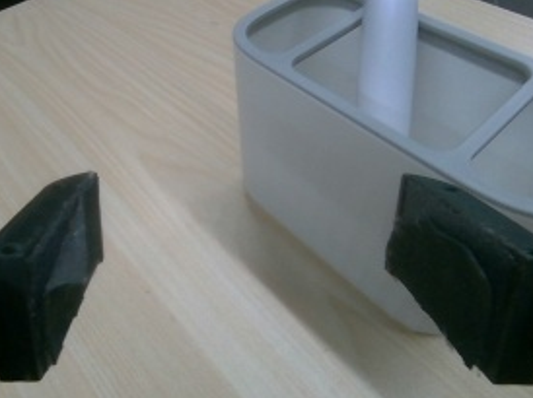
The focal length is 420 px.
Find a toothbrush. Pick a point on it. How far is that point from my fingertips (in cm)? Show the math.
Where the fingertips would meet: at (240, 201), depth ~ 11.2 cm
Toothbrush: at (390, 8), depth ~ 17.8 cm
Forward = object depth - fingertip depth = 17.8 - 11.2 = 6.6 cm
Right of the fingertips ~ 6.9 cm
Down from the fingertips ~ -7.7 cm
Straight-line distance = sqrt(forward**2 + right**2 + down**2) = sqrt(6.6**2 + 6.9**2 + (-7.7)**2) = 12.3 cm
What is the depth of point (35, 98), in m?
0.353
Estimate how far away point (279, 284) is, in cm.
23.2
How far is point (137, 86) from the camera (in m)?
0.353
